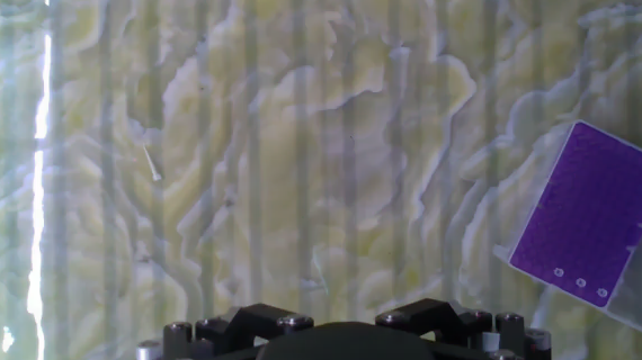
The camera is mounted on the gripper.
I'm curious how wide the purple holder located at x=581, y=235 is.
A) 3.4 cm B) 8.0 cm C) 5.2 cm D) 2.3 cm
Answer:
B)
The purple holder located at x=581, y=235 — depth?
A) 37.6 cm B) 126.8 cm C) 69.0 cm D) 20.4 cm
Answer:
A)
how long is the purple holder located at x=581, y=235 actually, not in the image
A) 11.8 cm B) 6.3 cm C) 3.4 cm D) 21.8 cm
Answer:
A)
